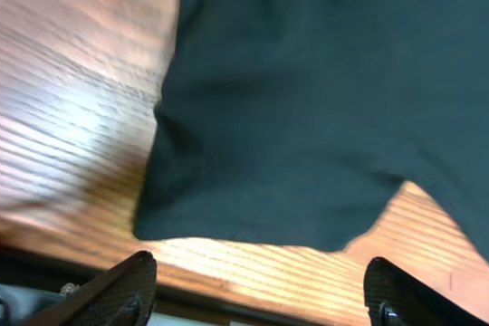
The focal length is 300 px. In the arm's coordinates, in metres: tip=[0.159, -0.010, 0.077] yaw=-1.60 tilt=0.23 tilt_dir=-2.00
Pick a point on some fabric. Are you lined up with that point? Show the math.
Fabric: at (340, 98)
Spot straight below the gripper: (228, 140)
Gap right in the picture ~ 0.067 m
Gap up in the picture ~ 0.022 m
Picture right, in the arm's axes = (cos(yaw), sin(yaw)) = (cos(-1.60), sin(-1.60)) = (-0.029, -1.000)
Picture up, in the arm's axes = (-sin(yaw), cos(yaw)) = (1.000, -0.029)
Move = gap right * picture right + gap up * picture up = 0.067 * (-0.029, -1.000) + 0.022 * (1.000, -0.029) = (0.020, -0.068) m
Target = tip + move = (0.159, -0.010) + (0.020, -0.068) = (0.179, -0.078) m
Distance to move = sqrt(0.020**2 + (-0.068)**2) = 0.071 m
Lined up (within 0.02 m)? 0.071 >= 0.02, so no
